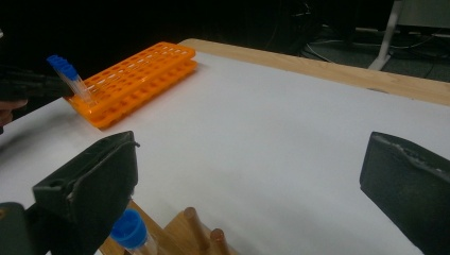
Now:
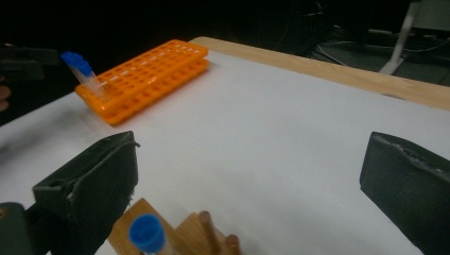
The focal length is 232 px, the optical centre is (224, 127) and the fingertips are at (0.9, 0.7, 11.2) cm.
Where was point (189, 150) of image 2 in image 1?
[178, 150]
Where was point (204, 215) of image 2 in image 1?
[190, 211]
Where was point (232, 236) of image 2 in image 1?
[217, 229]
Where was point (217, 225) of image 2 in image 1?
[204, 222]
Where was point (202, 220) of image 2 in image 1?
[188, 216]
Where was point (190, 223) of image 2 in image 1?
[179, 221]
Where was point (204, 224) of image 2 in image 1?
[190, 220]
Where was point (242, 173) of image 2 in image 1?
[231, 171]
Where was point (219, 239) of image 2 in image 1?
[206, 235]
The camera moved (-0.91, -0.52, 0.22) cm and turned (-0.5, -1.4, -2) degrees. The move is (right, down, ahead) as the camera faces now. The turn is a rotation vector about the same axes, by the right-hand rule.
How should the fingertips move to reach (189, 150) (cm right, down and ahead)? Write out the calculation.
Same point in image 1: (178, 150)
Lens distortion: small
Without the rotation = (178, 150) rotated by (0.5, 1.4, 2) degrees = (183, 146)
Parallax in x = 183 - 189 = -6 px, too small to triangulate
Estimated depth ~ 33.1 cm
Right of the camera = (x - centre x) * depth / focal length = (189 - 224) * 33.1 / 232 = -5.0 cm
Down from the camera = (y - centre y) * depth / focal length = (150 - 127) * 33.1 / 232 = 3.3 cm
Offset = (right, down, depth) - fingertips = (-5.0, 3.3, 33.1) - (0.9, 0.7, 11.2) = (-5.9, 2.6, 21.9) cm
Would the fingertips close on that exact spot? no
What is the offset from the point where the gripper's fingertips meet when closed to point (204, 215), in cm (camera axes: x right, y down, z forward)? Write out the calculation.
Same point in image 1: (190, 211)
Lens distortion: small
Without the rotation = (190, 211) rotated by (0.5, 1.4, 2) degrees = (193, 207)
Parallax in x = 193 - 204 = -11 px
Pixels from centre = 193 - 224 = -31 px
Depth = (focal length * move right - pixels from centre * move ahead) / parallax = (232 * (-0.91) - (-31) * 0.22) / (-11) = (-211.12 - (-6.82)) / (-11) = -204.3 / (-11) = 18.6 cm
Right of the camera = (x - centre x) * depth / focal length = (204 - 224) * 18.6 / 232 = -1.6 cm
Down from the camera = (y - centre y) * depth / focal length = (215 - 127) * 18.6 / 232 = 7.1 cm
Offset = (right, down, depth) - fingertips = (-1.6, 7.1, 18.6) - (0.9, 0.7, 11.2) = (-2.5, 6.4, 7.4) cm
Would the fingertips close on that exact spot? no
